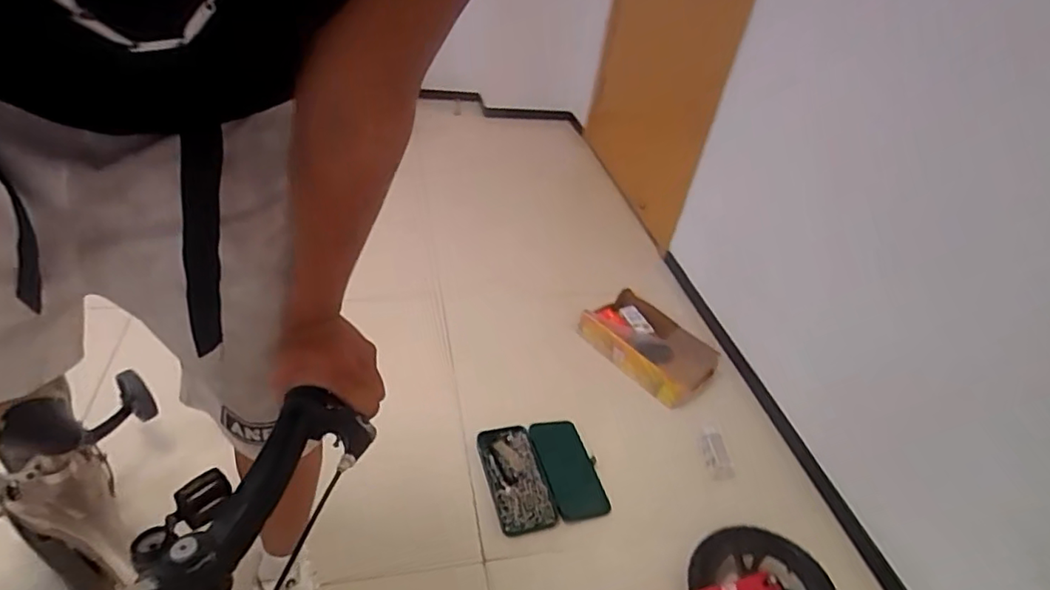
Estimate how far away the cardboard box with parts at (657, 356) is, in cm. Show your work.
Edges: (587, 310), (695, 395)
Physical size ≈ 37.6 cm
Apparent size = √((695 - 587)² + (395 - 310)²) = 137 px
Focal length ≈ 580 px
Distance from the camera = focal length · physical size / apparent size = 580 · 37.6 / 137 = 159.2 cm
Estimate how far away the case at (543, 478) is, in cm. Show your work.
Edges: (488, 486), (595, 461)
Physical size ≈ 23.8 cm
Apparent size = √((595 - 488)² + (486 - 461)²) = 110 px
Distance from the camera = focal length · physical size / apparent size = 580 · 23.8 / 110 = 125.5 cm
